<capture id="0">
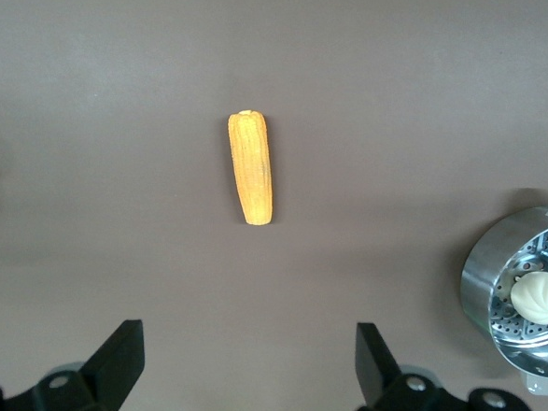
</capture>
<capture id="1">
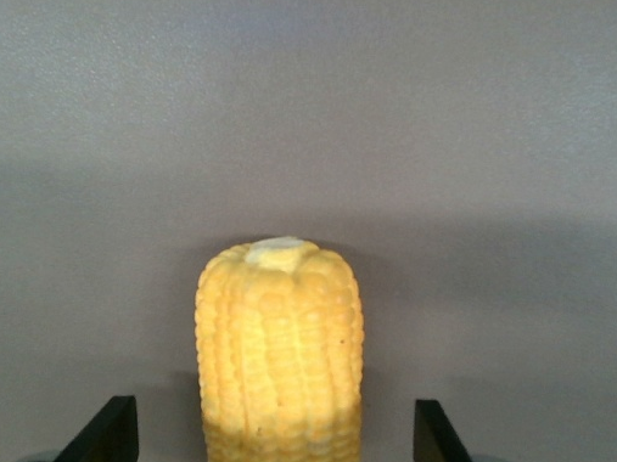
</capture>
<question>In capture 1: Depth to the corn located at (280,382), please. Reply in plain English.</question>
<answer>The estimated depth of the corn located at (280,382) from the camera is 12.6cm.</answer>
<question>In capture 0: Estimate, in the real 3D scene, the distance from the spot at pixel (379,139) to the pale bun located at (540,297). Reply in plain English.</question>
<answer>The estimated distance from the pale bun located at (540,297) to the spot at pixel (379,139) is 32.9cm.</answer>
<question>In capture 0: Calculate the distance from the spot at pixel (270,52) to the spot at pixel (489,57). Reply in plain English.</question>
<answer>Going straight from the spot at pixel (270,52) to the spot at pixel (489,57) covers 30.0cm.</answer>
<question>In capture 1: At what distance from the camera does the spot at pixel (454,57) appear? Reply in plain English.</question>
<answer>Along the camera's viewing axis, the spot at pixel (454,57) is 15.1cm out.</answer>
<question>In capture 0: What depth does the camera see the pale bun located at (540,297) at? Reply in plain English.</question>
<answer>The camera sees the pale bun located at (540,297) at a depth of 52.0cm.</answer>
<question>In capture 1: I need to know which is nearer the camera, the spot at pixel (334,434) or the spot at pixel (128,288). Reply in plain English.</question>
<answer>Looking at the spot at pixel (334,434) and the spot at pixel (128,288), what sits nearer the lens is the spot at pixel (334,434).</answer>
